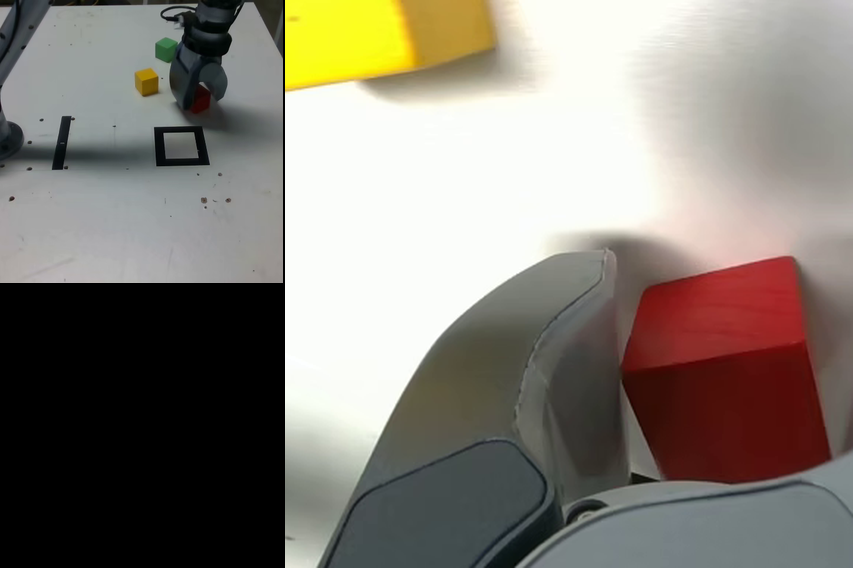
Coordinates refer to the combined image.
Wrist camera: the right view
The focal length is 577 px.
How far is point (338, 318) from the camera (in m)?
0.19
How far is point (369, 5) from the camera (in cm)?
9.6
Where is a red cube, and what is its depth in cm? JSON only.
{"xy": [731, 375], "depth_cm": 11.9}
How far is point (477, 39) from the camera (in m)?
0.12
